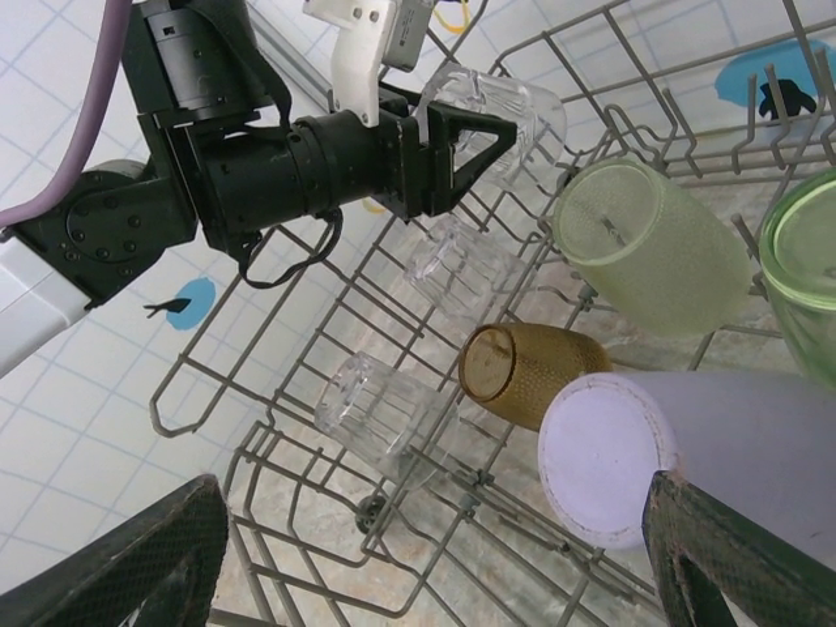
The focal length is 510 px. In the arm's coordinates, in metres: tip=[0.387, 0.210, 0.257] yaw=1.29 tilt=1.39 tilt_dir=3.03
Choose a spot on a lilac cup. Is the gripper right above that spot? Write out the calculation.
Lilac cup: pixel (679, 451)
Spot straight below the gripper: below the picture
Gap right in the picture ≈ 0.024 m
Gap up in the picture ≈ 0.046 m
Picture right, in the arm's axes = (cos(yaw), sin(yaw)) = (cos(1.29), sin(1.29)) = (0.277, 0.961)
Picture up, in the arm's axes = (-sin(yaw), cos(yaw)) = (-0.961, 0.277)
Move = gap right × picture right + gap up × picture up = 0.024 × (0.277, 0.961) + 0.046 × (-0.961, 0.277) = (-0.038, 0.036) m
Goal = tip + move = (0.387, 0.210) + (-0.038, 0.036) = (0.349, 0.246) m
Length of the move = √((-0.038)² + 0.036²) = 0.052 m
Lined up (within 0.02 m)? 0.052 ≥ 0.02, so no
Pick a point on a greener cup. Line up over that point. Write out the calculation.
Greener cup: pixel (803, 255)
Spot straight below the gripper: below the picture
Gap right in the picture ≈ 0.092 m
Gap up in the picture ≈ 0.118 m
Picture right, in the arm's axes = (cos(yaw), sin(yaw)) = (cos(1.29), sin(1.29)) = (0.277, 0.961)
Picture up, in the arm's axes = (-sin(yaw), cos(yaw)) = (-0.961, 0.277)
Move = gap right × picture right + gap up × picture up = 0.092 × (0.277, 0.961) + 0.118 × (-0.961, 0.277) = (-0.088, 0.121) m
Goal = tip + move = (0.387, 0.210) + (-0.088, 0.121) = (0.299, 0.331) m
Length of the move = √((-0.088)² + 0.121²) = 0.150 m
Already lined up (within 0.02 m)? 0.150 ≥ 0.02, so no
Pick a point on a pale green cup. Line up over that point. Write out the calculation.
Pale green cup: pixel (647, 242)
Spot straight below the gripper: below the picture
Gap right in the picture ≈ 0.046 m
Gap up in the picture ≈ 0.157 m
Picture right, in the arm's axes = (cos(yaw), sin(yaw)) = (cos(1.29), sin(1.29)) = (0.277, 0.961)
Picture up, in the arm's axes = (-sin(yaw), cos(yaw)) = (-0.961, 0.277)
Move = gap right × picture right + gap up × picture up = 0.046 × (0.277, 0.961) + 0.157 × (-0.961, 0.277) = (-0.138, 0.088) m
Goal = tip + move = (0.387, 0.210) + (-0.138, 0.088) = (0.249, 0.298) m
Length of the move = √((-0.138)² + 0.088²) = 0.164 m
Already lined up (within 0.02 m)? 0.164 ≥ 0.02, so no
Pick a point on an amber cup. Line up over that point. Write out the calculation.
Amber cup: pixel (529, 372)
Spot straight below the gripper: below the picture
Gap right in the picture ≈ -0.045 m
Gap up in the picture ≈ 0.155 m
Picture right, in the arm's axes = (cos(yaw), sin(yaw)) = (cos(1.29), sin(1.29)) = (0.277, 0.961)
Picture up, in the arm's axes = (-sin(yaw), cos(yaw)) = (-0.961, 0.277)
Move = gap right × picture right + gap up × picture up = -0.045 × (0.277, 0.961) + 0.155 × (-0.961, 0.277) = (-0.161, 0.000) m
Goal = tip + move = (0.387, 0.210) + (-0.161, 0.000) = (0.226, 0.210) m
Length of the move = √((-0.161)² + 0.000²) = 0.161 m
Already lined up (within 0.02 m)? 0.161 ≥ 0.02, so no
